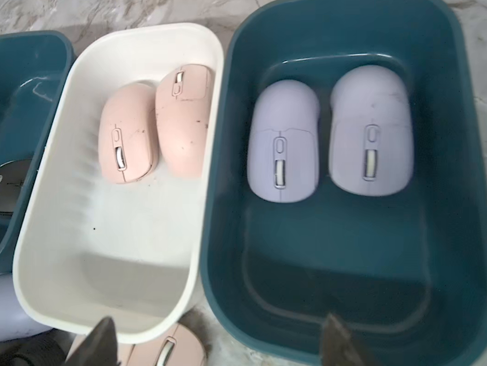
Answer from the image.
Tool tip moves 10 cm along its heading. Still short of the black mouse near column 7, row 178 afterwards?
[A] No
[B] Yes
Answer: [B] Yes
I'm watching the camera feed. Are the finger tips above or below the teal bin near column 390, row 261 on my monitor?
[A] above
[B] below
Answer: [B] below
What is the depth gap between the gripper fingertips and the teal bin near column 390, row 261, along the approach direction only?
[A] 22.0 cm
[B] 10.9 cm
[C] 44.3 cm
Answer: [B] 10.9 cm
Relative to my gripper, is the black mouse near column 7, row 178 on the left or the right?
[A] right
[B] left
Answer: [B] left
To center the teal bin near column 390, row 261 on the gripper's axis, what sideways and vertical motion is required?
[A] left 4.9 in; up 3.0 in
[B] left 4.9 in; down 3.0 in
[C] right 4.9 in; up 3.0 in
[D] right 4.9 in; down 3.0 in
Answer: [D] right 4.9 in; down 3.0 in
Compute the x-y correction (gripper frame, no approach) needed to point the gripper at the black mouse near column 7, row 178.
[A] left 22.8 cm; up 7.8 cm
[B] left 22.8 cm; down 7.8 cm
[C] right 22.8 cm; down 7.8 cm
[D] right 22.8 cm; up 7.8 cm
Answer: [B] left 22.8 cm; down 7.8 cm
